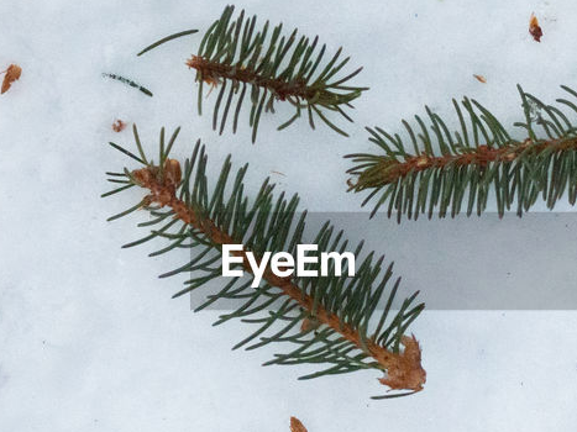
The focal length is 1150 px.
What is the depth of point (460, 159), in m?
0.27
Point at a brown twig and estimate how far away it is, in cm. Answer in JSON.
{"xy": [318, 315], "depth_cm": 27.1}
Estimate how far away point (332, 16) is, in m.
0.32
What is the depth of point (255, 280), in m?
0.27
